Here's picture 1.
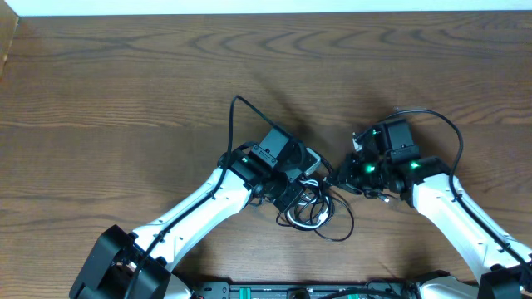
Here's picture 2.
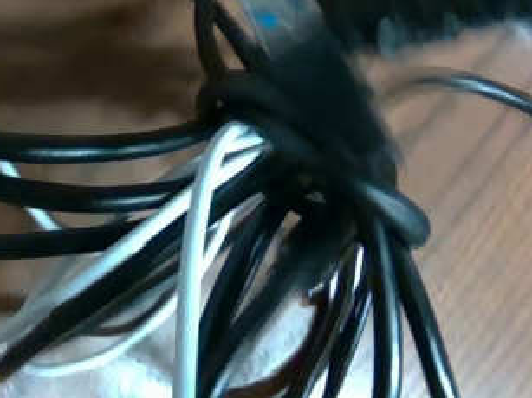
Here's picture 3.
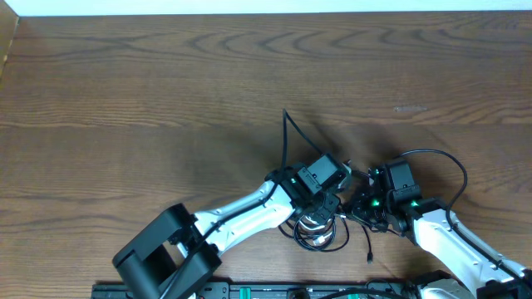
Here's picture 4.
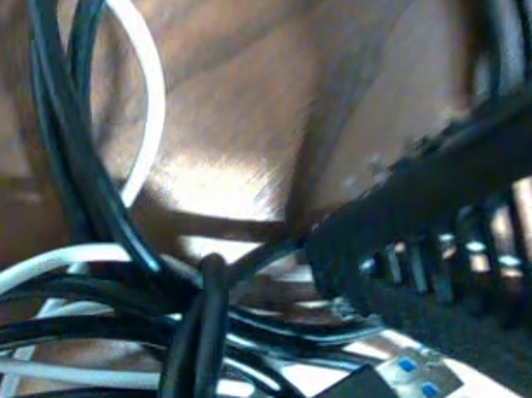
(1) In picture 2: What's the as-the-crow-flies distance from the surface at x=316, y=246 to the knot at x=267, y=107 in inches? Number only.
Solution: 1.2
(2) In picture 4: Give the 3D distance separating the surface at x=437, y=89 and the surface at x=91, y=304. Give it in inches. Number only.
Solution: 3.8
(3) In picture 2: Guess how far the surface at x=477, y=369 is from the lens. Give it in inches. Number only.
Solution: 8.7
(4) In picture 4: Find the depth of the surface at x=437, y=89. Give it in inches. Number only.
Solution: 5.7
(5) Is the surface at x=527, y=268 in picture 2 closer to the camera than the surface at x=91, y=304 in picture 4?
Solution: no
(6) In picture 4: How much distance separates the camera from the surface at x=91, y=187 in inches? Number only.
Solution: 4.2
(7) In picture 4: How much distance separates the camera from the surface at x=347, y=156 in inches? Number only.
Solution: 5.4
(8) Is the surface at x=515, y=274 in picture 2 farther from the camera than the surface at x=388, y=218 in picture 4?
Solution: yes
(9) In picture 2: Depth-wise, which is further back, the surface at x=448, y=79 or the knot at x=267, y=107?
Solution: surface at x=448, y=79
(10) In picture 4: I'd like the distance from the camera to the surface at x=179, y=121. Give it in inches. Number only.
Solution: 4.8
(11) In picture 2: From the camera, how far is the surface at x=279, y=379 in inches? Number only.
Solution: 7.3
